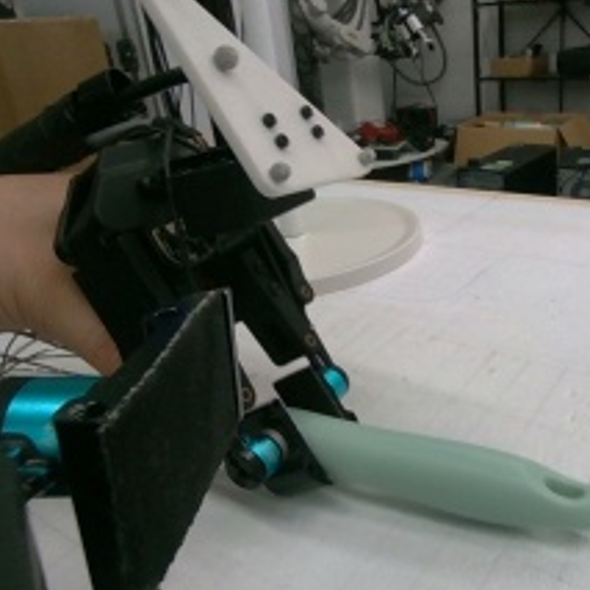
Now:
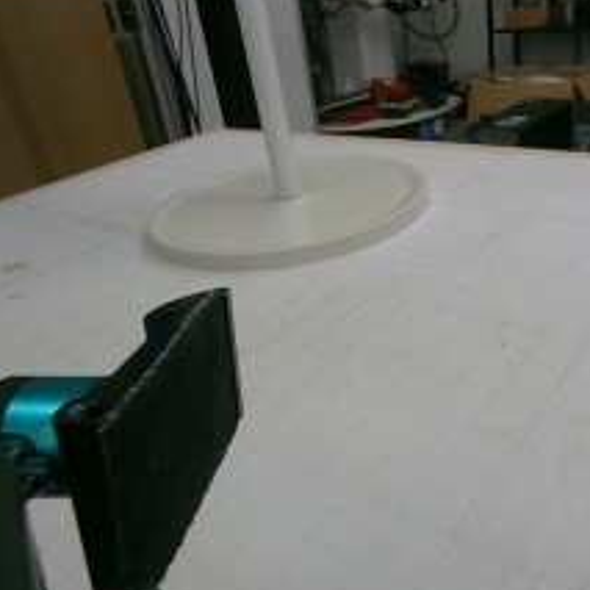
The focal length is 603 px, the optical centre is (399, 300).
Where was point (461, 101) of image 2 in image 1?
[448, 144]
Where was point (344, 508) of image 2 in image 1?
[353, 510]
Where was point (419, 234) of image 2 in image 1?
[414, 271]
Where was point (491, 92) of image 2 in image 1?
[478, 137]
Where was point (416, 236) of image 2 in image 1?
[411, 273]
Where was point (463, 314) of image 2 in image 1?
[456, 343]
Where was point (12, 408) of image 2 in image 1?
on the gripper
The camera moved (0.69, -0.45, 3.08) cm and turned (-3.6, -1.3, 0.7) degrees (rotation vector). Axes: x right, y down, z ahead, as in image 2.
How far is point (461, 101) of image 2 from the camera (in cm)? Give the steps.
Match in image 1: (448, 144)
Lens distortion: small
Without the rotation = (448, 144) rotated by (3.6, 1.3, -0.7) degrees = (461, 102)
Disparity in y = 102 - 101 = 1 px, too small to triangulate
Depth by eye ≈ 285.7 cm
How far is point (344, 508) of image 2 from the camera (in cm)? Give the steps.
Match in image 1: (353, 510)
Lens distortion: small
Without the rotation = (353, 510) rotated by (3.6, 1.3, -0.7) degrees = (370, 469)
Disparity in y = 469 - 508 = -39 px
Pixels from centre = 469 - 300 = 169 px
Depth = (focal length · move down - pixels from centre · move ahead) / disparity = (603 · (-0.45) - 169 · 3.08) / (-39) = (-271.35 - 520.52) / (-39) = -791.87 / (-39) = 20.3 cm
